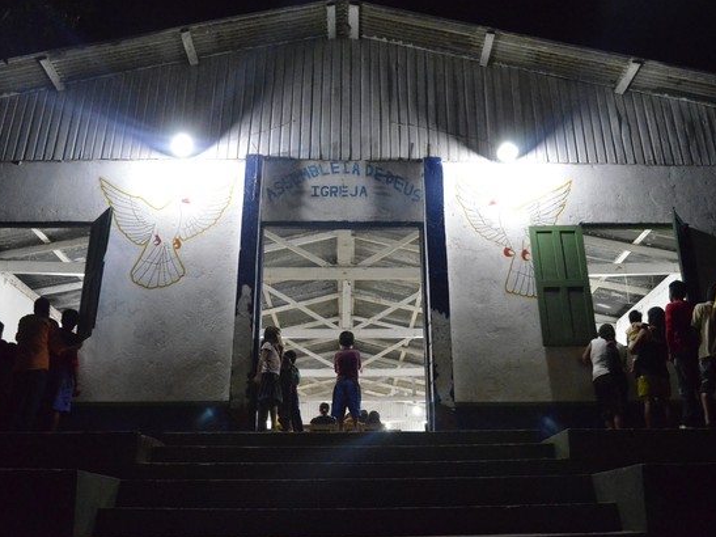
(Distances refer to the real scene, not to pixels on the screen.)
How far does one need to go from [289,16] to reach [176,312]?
13.3ft

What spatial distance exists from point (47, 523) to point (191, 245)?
453 centimetres

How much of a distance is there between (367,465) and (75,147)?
592 centimetres

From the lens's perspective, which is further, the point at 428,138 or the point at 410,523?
the point at 428,138

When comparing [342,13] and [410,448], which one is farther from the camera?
[342,13]

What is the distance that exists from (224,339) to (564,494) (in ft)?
14.2

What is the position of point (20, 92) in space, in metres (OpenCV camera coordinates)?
(-4.41, -2.30, 8.68)

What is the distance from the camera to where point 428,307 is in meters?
7.76

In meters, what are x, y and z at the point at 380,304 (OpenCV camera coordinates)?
(0.50, 0.81, 14.85)

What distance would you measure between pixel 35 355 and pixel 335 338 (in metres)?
9.41

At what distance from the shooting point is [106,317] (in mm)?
7625

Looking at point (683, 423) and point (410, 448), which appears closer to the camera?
point (410, 448)

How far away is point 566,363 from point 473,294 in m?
1.31

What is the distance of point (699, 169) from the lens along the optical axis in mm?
8416

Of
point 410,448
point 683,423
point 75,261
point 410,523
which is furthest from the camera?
point 75,261

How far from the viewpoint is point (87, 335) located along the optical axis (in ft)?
22.2

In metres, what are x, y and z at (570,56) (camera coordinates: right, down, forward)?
(2.73, -2.72, 8.53)

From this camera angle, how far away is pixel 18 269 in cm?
1042

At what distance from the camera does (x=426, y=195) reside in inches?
322

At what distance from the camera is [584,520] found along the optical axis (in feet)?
13.5

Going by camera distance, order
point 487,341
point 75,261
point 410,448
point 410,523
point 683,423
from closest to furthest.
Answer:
point 410,523
point 410,448
point 683,423
point 487,341
point 75,261

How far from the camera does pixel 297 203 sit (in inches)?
321

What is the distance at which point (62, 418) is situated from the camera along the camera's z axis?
7.23 meters
